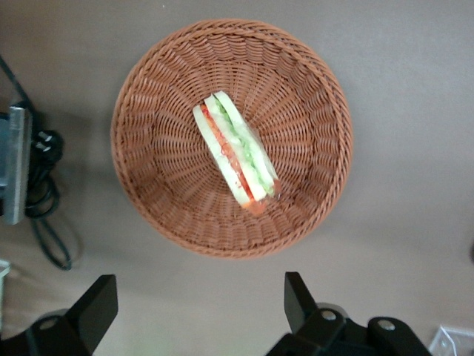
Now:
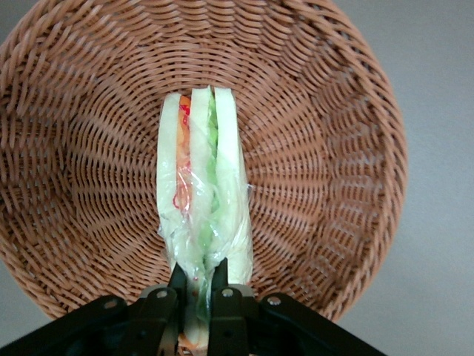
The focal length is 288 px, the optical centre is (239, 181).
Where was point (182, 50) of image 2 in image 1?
[193, 78]
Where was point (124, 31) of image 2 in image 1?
[160, 83]
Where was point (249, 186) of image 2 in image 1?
[261, 138]
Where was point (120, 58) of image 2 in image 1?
[162, 97]
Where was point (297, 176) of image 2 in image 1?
[286, 120]
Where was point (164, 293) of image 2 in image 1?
on the gripper
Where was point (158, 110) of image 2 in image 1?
[193, 116]
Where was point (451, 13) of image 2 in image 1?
out of view
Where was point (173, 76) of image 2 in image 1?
[194, 94]
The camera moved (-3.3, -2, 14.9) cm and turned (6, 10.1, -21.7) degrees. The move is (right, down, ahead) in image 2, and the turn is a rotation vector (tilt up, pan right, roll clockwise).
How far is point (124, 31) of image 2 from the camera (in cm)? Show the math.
In image 1: (160, 83)
Lens distortion: small
With the camera's turn undone = (160, 83) rotated by (-6, -10.1, 21.7) degrees = (145, 79)
Shift in y = 79 - 31 = 48 px
Pixels from centre = 79 - 181 = -102 px
Depth = (focal length * move down - pixels from centre * move ahead) / shift = (288 * (-2) - (-102) * 14.9) / 48 = (-576 - (-1519.8)) / 48 = 943.8 / 48 = 19.7 cm
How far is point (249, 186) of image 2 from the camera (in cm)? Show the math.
In image 1: (261, 138)
Lens distortion: small
With the camera's turn undone = (261, 138) rotated by (-6, -10.1, 21.7) degrees = (220, 169)
Shift in x = 220 - 249 = -29 px
Pixels from centre = 220 - 239 = -19 px
Depth = (focal length * move right - pixels from centre * move ahead) / shift = (288 * (-3.3) - (-19) * 14.9) / (-29) = (-950.4 - (-283.1)) / (-29) = -667.3 / (-29) = 23.0 cm
